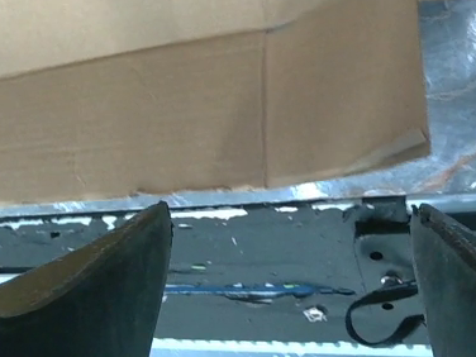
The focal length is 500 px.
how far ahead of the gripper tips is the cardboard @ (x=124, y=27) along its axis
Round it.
0.08 metres in the pointing direction.
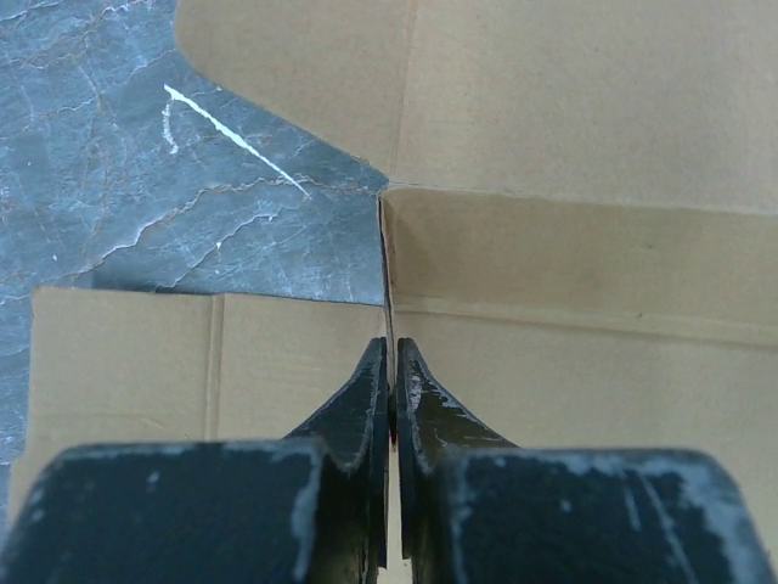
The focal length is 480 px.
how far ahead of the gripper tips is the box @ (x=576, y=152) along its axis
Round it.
0.06 metres in the pointing direction.
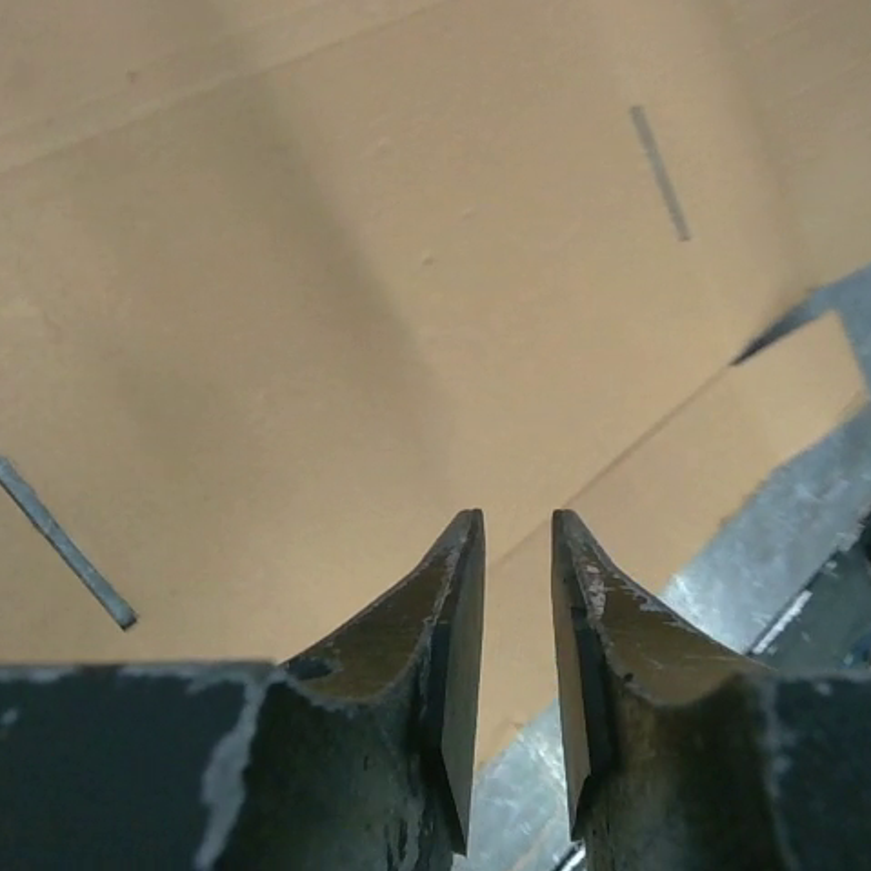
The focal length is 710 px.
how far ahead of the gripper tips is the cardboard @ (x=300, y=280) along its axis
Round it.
0.10 metres in the pointing direction.
